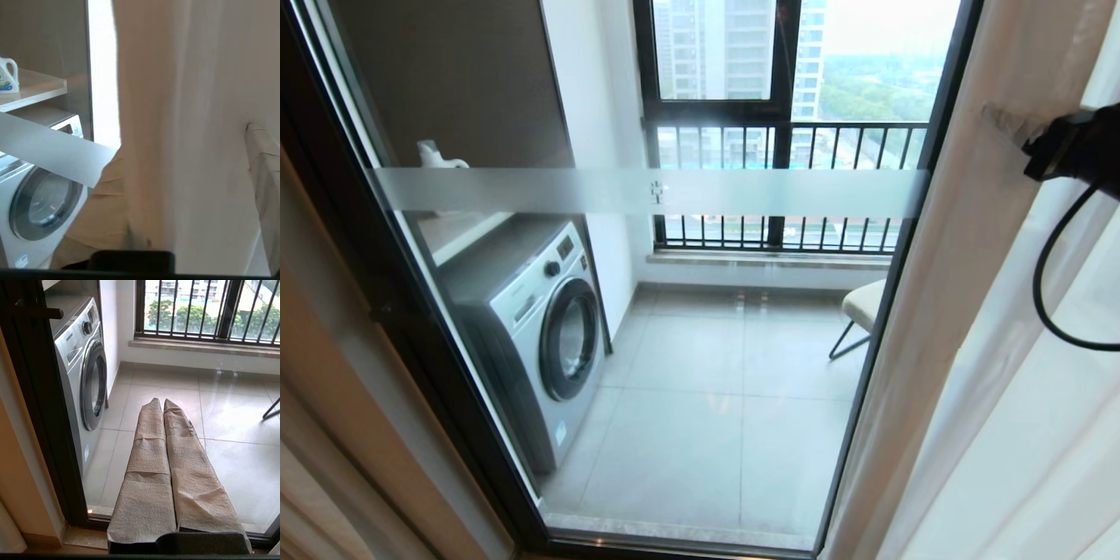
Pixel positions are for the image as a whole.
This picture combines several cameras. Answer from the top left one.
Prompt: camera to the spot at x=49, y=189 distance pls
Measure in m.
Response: Approx. 1.402 m.

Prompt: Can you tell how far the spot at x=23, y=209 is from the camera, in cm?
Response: Approx. 128.0 cm.

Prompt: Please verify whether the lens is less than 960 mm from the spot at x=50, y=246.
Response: No.

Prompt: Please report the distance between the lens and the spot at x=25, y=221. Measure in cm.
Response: Approx. 130.2 cm.

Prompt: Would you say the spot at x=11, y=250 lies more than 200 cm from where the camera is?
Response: No.

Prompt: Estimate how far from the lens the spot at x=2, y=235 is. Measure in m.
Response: Approx. 1.238 m.

